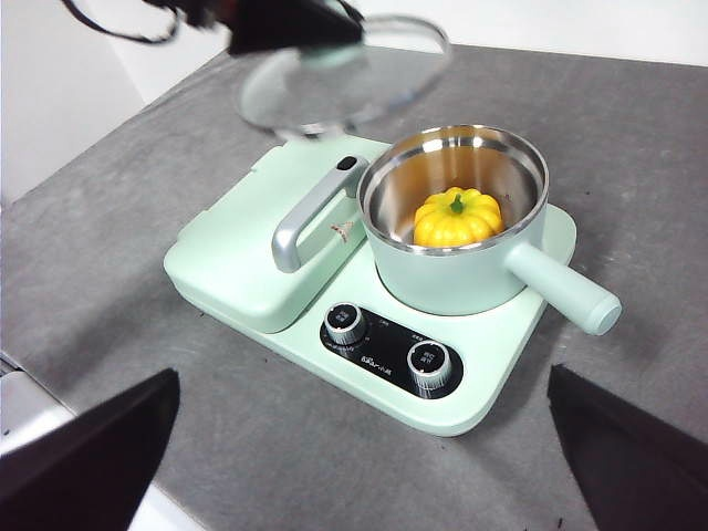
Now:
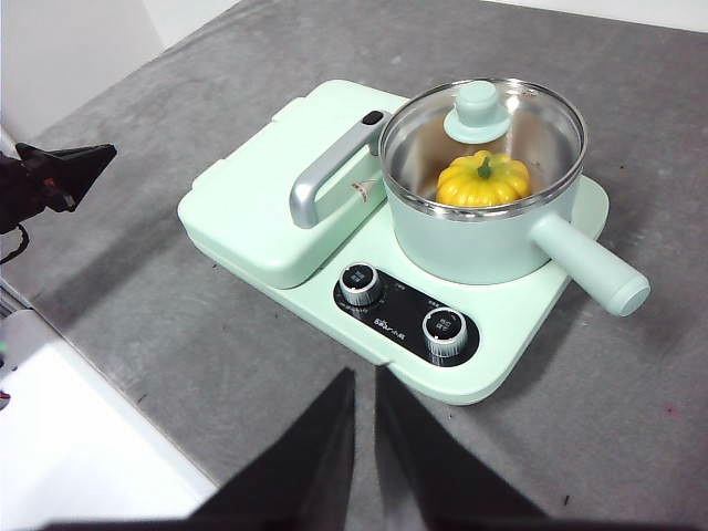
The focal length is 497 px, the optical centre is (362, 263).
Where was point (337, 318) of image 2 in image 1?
[325, 358]
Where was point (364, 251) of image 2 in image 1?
[347, 291]
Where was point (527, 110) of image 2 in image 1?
[492, 147]
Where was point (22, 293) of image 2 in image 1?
[12, 356]
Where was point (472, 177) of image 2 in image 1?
[446, 213]
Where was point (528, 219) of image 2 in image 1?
[501, 249]
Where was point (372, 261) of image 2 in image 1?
[355, 300]
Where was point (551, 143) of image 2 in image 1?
[517, 177]
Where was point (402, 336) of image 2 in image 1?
[388, 372]
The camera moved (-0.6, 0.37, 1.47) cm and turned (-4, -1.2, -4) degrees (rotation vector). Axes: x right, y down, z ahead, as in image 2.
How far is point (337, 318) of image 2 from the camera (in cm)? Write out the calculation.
Match in image 1: (325, 358)
Lens distortion: small
Without the rotation = (325, 358) rotated by (4, 1.2, 4) degrees = (331, 320)
Parallax in x = 331 - 337 = -6 px, too small to triangulate
Estimated depth ≈ 41.6 cm
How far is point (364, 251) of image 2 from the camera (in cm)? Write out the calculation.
Match in image 1: (347, 291)
Lens distortion: small
Without the rotation = (347, 291) rotated by (4, 1.2, 4) degrees = (357, 256)
Parallax in x = 357 - 364 = -7 px, too small to triangulate
Estimated depth ≈ 45.8 cm
